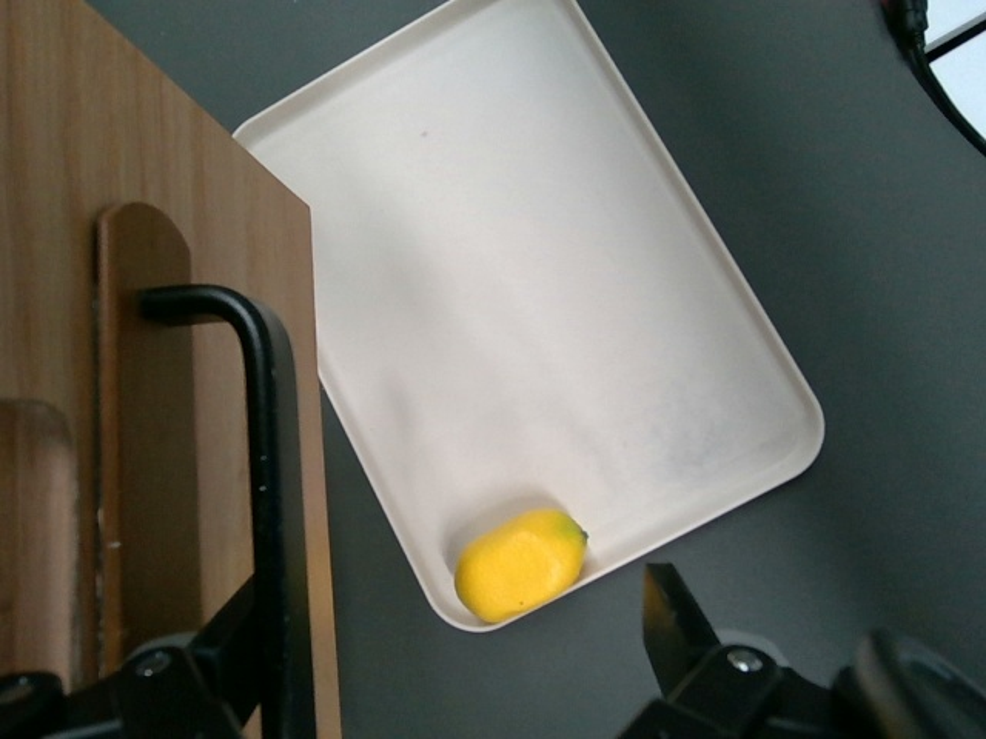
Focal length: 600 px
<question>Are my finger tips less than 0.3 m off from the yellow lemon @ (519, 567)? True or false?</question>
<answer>True</answer>
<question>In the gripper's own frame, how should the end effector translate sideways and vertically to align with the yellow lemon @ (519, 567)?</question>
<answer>Right by 0.020 m and down by 0.081 m</answer>
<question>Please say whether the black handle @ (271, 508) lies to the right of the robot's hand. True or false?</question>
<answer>False</answer>
